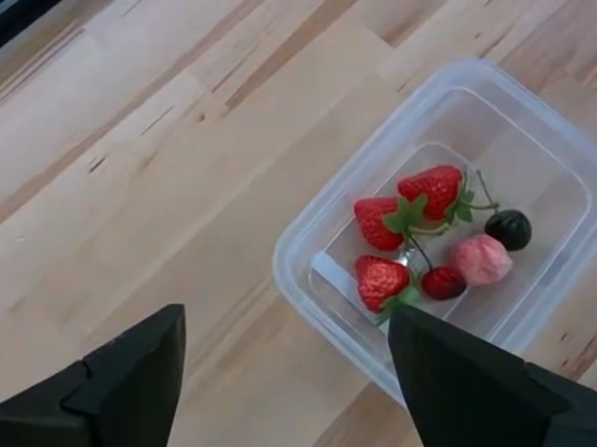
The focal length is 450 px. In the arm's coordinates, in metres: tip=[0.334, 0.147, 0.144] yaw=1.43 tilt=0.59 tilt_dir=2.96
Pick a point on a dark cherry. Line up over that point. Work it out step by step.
Dark cherry: at (508, 226)
Spot straight below the gripper: (268, 345)
Gap right in the image ≈ 0.140 m
Gap up in the image ≈ 0.066 m
Image right, in the arm's axes = (cos(yaw), sin(yaw)) = (cos(1.43), sin(1.43)) = (0.140, 0.990)
Image up, in the arm's axes = (-sin(yaw), cos(yaw)) = (-0.990, 0.140)
Move = gap right × image right + gap up × image up = 0.140 × (0.140, 0.990) + 0.066 × (-0.990, 0.140) = (-0.046, 0.148) m
Goal = tip + move = (0.334, 0.147) + (-0.046, 0.148) = (0.288, 0.295) m
Length of the move = √((-0.046)² + 0.148²) = 0.155 m
Lined up before moving (within 0.02 m)? 0.155 ≥ 0.02, so no
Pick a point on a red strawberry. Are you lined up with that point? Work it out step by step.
Red strawberry: at (370, 206)
Spot straight below the gripper: (268, 345)
Gap right in the image ≈ 0.060 m
Gap up in the image ≈ 0.078 m
Image right, in the arm's axes = (cos(yaw), sin(yaw)) = (cos(1.43), sin(1.43)) = (0.140, 0.990)
Image up, in the arm's axes = (-sin(yaw), cos(yaw)) = (-0.990, 0.140)
Move = gap right × image right + gap up × image up = 0.060 × (0.140, 0.990) + 0.078 × (-0.990, 0.140) = (-0.069, 0.070) m
Goal = tip + move = (0.334, 0.147) + (-0.069, 0.070) = (0.265, 0.217) m
Length of the move = √((-0.069)² + 0.070²) = 0.098 m
Lined up (within 0.02 m)? 0.098 ≥ 0.02, so no
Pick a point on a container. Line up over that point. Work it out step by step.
Container: at (475, 123)
Spot straight below the gripper: (268, 345)
Gap right in the image ≈ 0.136 m
Gap up in the image ≈ 0.139 m
Image right, in the arm's axes = (cos(yaw), sin(yaw)) = (cos(1.43), sin(1.43)) = (0.140, 0.990)
Image up, in the arm's axes = (-sin(yaw), cos(yaw)) = (-0.990, 0.140)
Move = gap right × image right + gap up × image up = 0.136 × (0.140, 0.990) + 0.139 × (-0.990, 0.140) = (-0.119, 0.154) m
Goal = tip + move = (0.334, 0.147) + (-0.119, 0.154) = (0.215, 0.301) m
Length of the move = √((-0.119)² + 0.154²) = 0.195 m
Lined up before moving (within 0.02 m)? 0.195 ≥ 0.02, so no
